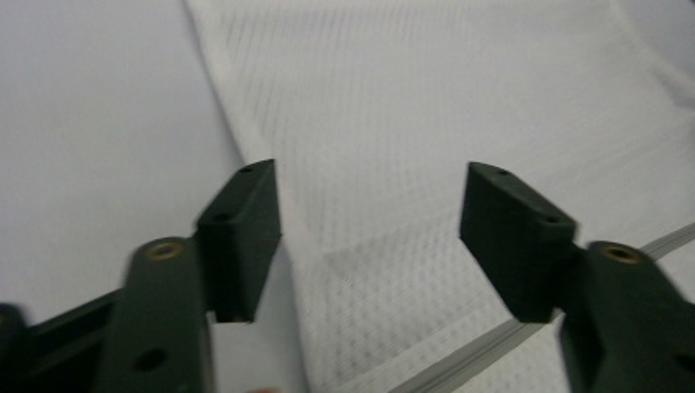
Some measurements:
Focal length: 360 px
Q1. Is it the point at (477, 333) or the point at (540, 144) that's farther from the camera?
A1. point at (540, 144)

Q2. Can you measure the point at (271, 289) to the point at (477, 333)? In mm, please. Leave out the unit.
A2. 100

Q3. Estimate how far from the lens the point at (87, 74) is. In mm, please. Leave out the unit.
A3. 171

